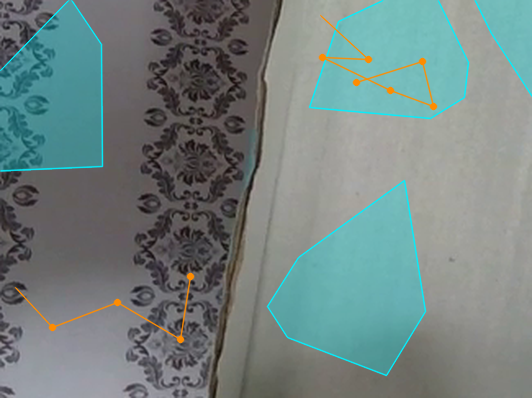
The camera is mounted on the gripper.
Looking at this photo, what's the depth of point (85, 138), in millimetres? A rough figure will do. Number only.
435

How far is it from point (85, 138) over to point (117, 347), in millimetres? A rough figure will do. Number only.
136

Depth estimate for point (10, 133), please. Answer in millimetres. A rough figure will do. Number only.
423

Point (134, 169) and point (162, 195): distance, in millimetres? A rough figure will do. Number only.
26

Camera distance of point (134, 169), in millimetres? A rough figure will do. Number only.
442

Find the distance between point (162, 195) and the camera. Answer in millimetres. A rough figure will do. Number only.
444

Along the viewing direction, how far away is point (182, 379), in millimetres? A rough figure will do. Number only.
433

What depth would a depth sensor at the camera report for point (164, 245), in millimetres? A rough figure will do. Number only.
440

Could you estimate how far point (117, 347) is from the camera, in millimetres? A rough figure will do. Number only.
425

